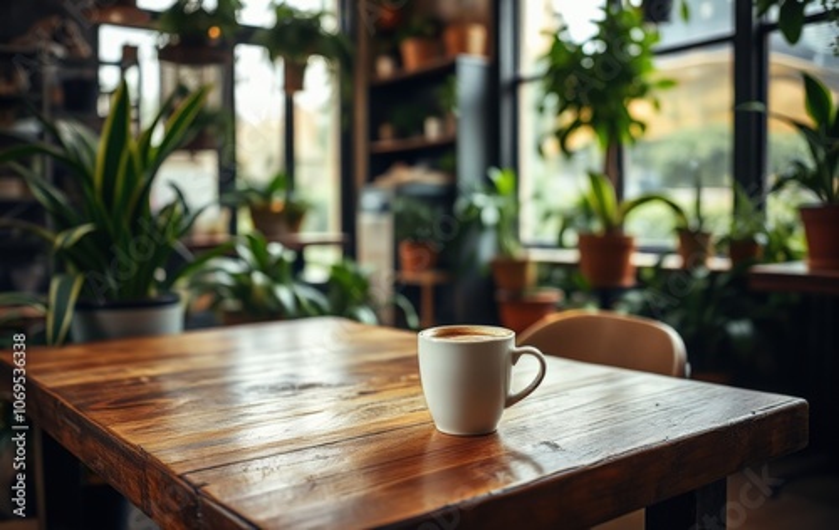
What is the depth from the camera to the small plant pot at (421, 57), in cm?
529.7
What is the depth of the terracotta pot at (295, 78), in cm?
339.1
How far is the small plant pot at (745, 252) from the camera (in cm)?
332.0
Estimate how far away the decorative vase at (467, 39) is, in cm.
493.8
